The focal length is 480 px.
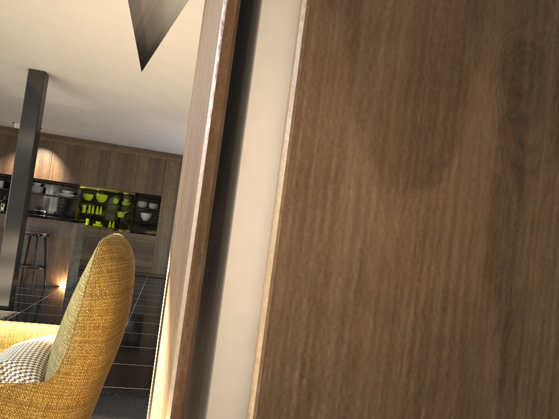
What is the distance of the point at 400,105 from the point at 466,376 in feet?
0.78

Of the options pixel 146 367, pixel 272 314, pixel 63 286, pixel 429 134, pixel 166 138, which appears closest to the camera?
pixel 272 314

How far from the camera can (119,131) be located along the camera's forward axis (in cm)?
873

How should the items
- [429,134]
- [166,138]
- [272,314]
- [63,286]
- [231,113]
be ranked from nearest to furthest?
[272,314] < [429,134] < [231,113] < [63,286] < [166,138]

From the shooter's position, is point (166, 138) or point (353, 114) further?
point (166, 138)

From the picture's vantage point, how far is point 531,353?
0.43 meters

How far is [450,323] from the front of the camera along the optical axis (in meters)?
0.41

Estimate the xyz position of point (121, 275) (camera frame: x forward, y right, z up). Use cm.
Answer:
(153, -50, -19)

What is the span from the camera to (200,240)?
38 centimetres

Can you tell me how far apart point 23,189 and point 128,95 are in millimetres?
1685

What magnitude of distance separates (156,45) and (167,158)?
5.56 meters

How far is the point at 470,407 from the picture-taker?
0.42 m

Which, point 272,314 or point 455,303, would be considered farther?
point 455,303

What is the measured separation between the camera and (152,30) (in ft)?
15.5

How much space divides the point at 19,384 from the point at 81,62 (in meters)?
4.40

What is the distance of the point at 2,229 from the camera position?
23.6 ft

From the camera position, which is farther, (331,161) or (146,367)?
(146,367)

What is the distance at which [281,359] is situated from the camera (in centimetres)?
38

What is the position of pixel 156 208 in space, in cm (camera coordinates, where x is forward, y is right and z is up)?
(1097, -279, 18)

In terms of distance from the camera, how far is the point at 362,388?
39cm

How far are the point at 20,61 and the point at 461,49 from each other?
231 inches

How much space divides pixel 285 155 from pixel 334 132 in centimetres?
5

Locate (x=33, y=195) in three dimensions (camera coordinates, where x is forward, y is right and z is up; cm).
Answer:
(1067, -543, 46)
